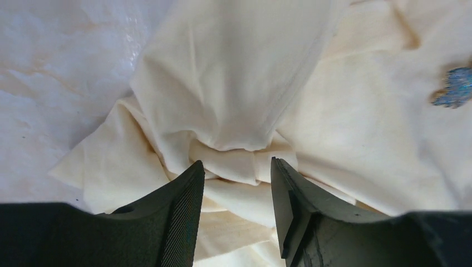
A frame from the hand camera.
Prompt: Is the brooch at 451,97 to the left of the tool center point of the end effector?
a: Yes
b: No
Response: b

Prompt: To end up at the brooch at 451,97, should the cloth at 235,104 be nudged left or right?
a: left
b: right
Response: b

